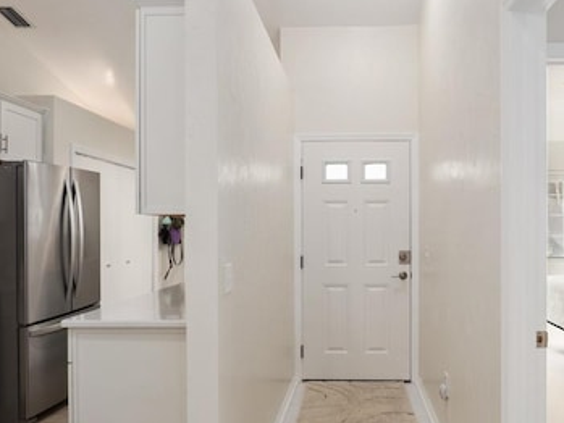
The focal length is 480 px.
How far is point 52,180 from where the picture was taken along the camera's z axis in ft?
11.9

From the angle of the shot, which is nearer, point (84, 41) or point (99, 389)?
point (99, 389)

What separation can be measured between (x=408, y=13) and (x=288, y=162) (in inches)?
62.4

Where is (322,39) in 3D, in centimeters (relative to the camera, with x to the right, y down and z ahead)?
(36, -146, 415)

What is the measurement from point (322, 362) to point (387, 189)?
5.11ft

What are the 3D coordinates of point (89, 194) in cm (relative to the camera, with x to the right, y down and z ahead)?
(-146, -13, 401)

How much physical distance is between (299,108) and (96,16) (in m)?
1.76

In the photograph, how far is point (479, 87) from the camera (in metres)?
1.90

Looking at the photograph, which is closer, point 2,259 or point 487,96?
point 487,96

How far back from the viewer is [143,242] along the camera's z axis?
19.3 ft

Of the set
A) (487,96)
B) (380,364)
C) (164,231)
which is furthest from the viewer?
(164,231)

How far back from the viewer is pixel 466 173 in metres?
2.15

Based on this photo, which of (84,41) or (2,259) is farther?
(84,41)

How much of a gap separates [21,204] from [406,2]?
3.14m

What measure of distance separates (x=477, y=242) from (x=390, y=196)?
2.09 metres

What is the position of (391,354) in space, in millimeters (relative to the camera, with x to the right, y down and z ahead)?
(929, 1198, 3917)

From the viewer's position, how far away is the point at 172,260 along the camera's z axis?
21.8ft

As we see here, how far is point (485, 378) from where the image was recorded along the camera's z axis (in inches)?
69.7

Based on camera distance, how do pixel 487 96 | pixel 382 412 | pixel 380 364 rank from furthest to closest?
pixel 380 364 > pixel 382 412 > pixel 487 96

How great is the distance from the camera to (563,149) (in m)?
6.52

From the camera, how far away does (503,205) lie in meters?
1.52

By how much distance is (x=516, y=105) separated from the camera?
1495mm

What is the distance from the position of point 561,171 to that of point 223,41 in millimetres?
6250
